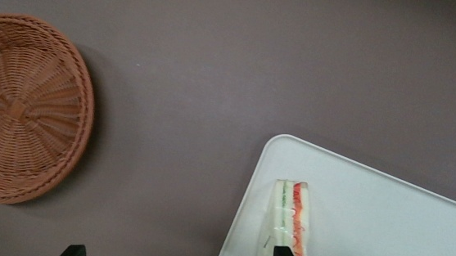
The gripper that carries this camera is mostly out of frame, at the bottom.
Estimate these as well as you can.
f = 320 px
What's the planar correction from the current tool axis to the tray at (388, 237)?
You'd move 0.292 m right and 0.136 m down.
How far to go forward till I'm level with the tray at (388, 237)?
Approx. 0.299 m.
